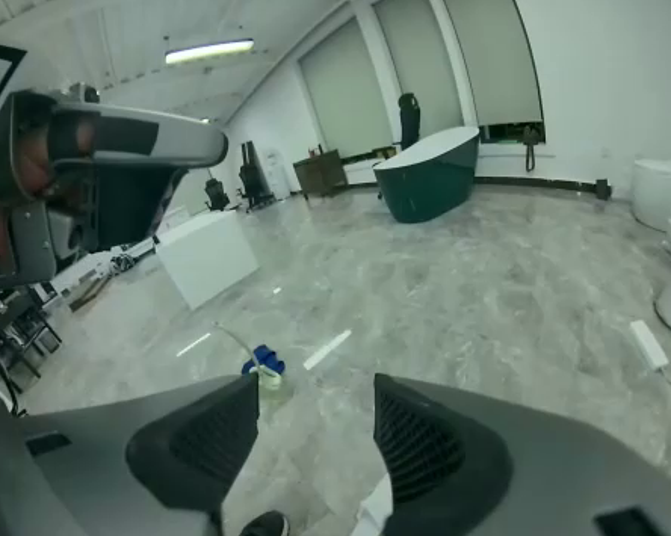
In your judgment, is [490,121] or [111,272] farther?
[111,272]

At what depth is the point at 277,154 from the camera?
494.7cm

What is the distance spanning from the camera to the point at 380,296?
1.23 m

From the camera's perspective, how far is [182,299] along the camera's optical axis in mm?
1882

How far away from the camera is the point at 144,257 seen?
4.70 meters

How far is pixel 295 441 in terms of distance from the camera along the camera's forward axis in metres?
0.66

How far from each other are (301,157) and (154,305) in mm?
3946

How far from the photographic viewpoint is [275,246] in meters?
2.41

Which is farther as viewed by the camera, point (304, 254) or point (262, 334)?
point (304, 254)

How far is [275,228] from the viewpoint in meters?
3.10

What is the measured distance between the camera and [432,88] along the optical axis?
2.28 metres

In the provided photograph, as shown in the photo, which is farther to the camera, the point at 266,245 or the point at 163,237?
the point at 266,245

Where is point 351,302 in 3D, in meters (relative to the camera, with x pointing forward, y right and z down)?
(1.251, 0.089, 0.194)

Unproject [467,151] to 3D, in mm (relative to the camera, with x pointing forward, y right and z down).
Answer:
(1777, 1210, -1036)

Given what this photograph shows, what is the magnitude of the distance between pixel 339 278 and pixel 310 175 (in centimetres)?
301.3

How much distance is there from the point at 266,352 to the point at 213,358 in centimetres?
38.2

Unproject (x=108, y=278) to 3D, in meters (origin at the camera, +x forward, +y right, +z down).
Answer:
(3.960, -5.531, 0.283)

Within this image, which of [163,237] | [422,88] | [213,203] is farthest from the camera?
[213,203]

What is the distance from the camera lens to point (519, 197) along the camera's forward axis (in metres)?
1.86

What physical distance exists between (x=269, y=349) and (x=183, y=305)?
1278 mm

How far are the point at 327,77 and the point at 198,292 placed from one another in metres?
3.81

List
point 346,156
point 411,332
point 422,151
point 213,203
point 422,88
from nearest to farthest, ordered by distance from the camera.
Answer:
point 411,332, point 422,151, point 422,88, point 346,156, point 213,203

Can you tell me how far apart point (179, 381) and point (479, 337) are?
1.48 m
